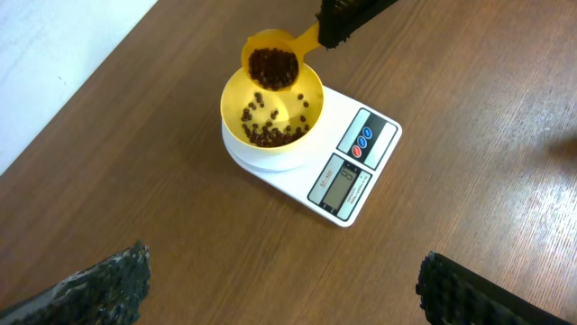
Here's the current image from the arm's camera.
Input: Tell which is farther away: the surface at (x=67, y=268) or the surface at (x=389, y=303).
Output: the surface at (x=67, y=268)
Input: Tell which is farther away: the surface at (x=134, y=305) or the surface at (x=257, y=141).
Output: the surface at (x=257, y=141)
Input: Tell which is farther away: the surface at (x=313, y=104) or the surface at (x=260, y=23).
Output: the surface at (x=260, y=23)
